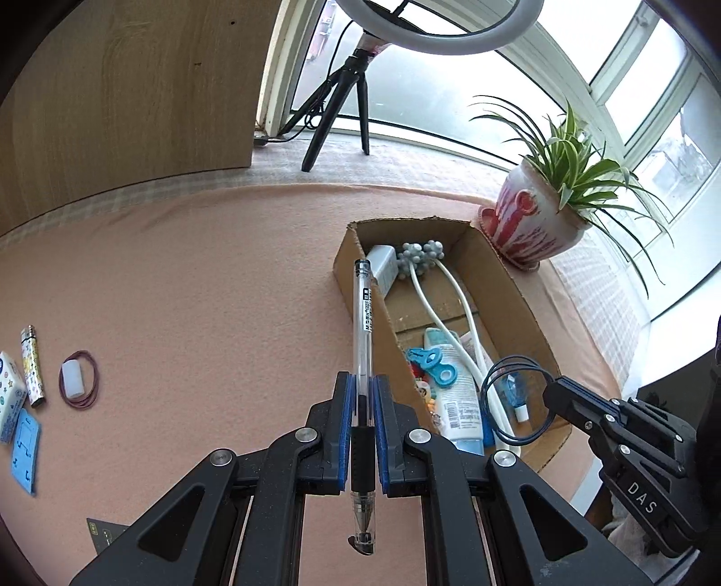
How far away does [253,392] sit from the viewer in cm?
19.6

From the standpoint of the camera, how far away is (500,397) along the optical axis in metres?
0.252

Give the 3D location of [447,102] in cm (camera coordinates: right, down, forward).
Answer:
(19.9, -47.7, 49.1)

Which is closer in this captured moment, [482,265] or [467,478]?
[467,478]

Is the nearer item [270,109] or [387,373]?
[387,373]

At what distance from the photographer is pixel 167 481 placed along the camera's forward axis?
13.5 centimetres

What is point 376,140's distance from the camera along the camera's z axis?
49.1cm

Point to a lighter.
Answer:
(33, 365)

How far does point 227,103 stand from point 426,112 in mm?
453

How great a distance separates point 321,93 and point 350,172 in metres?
0.136

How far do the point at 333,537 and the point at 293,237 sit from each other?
285mm

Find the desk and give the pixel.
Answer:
(203,293)

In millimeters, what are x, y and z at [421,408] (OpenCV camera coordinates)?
(39, 67, 172)

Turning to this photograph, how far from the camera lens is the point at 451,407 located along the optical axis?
20.5 cm

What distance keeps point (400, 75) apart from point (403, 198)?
301 mm

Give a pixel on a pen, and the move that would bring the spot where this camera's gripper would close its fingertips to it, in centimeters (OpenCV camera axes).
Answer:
[363,316], offset (0.1, -3.1, 0.2)

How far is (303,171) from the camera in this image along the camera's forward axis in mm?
358

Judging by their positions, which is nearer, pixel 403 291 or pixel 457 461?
pixel 457 461

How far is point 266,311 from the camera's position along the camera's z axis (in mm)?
234

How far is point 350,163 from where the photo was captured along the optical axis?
408mm
